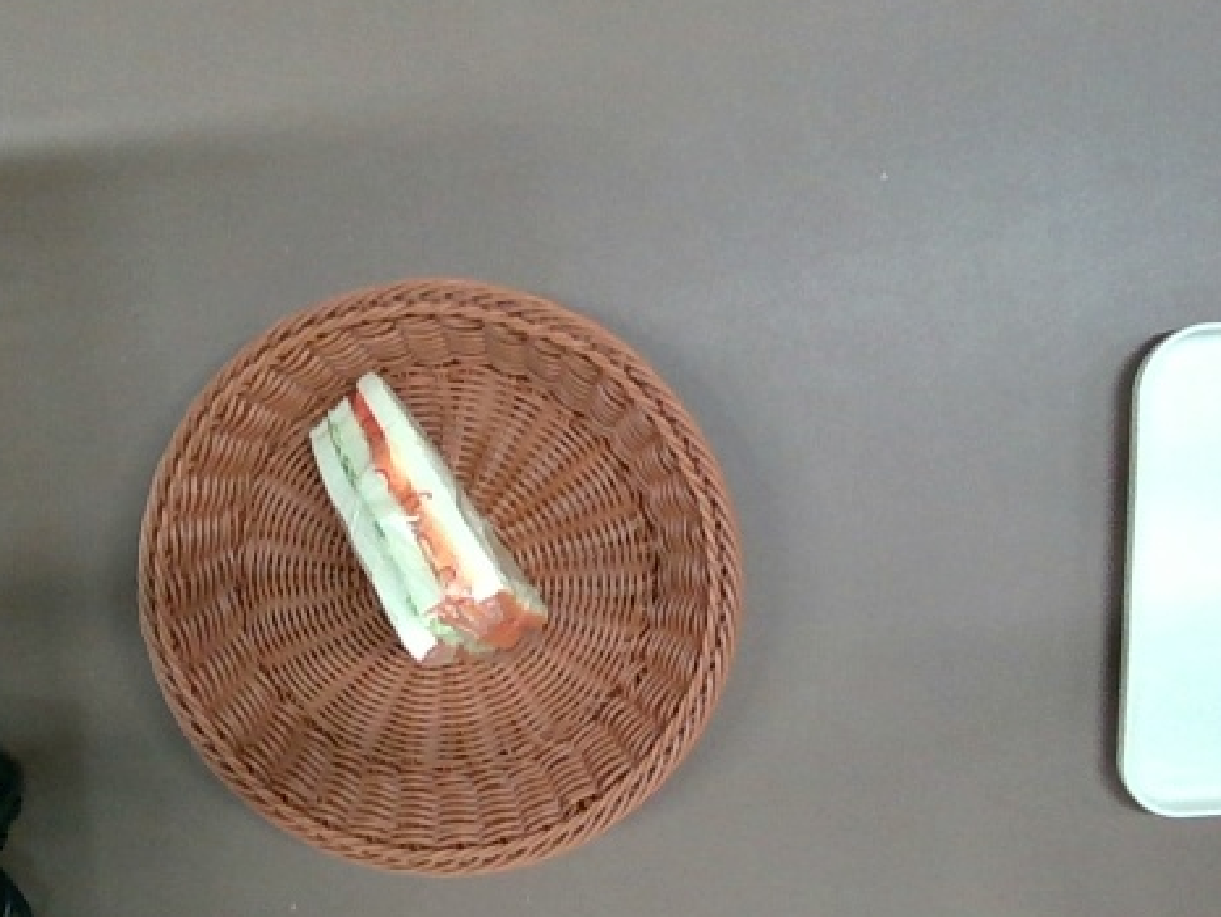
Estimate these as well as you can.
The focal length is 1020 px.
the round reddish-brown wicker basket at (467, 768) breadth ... 29.0 centimeters.
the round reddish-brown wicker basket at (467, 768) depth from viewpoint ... 55.2 centimeters.
